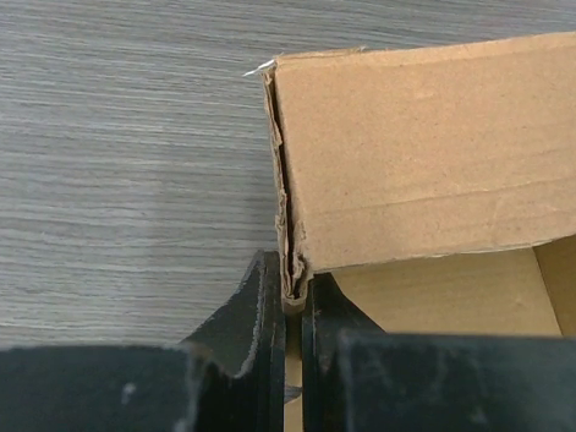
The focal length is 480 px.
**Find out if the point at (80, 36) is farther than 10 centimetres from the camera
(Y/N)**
Y.

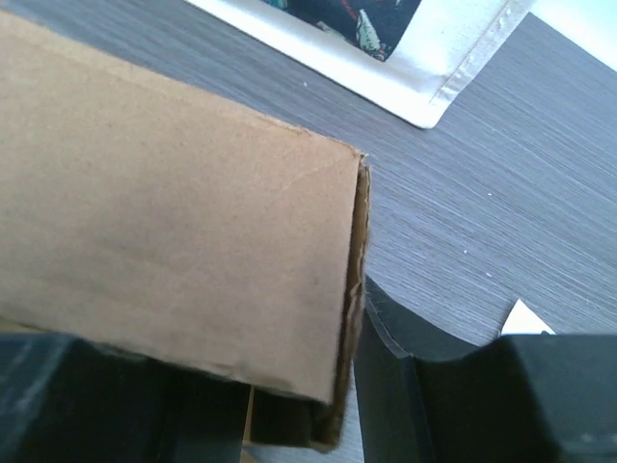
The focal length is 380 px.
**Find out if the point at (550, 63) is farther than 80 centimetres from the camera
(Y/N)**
N.

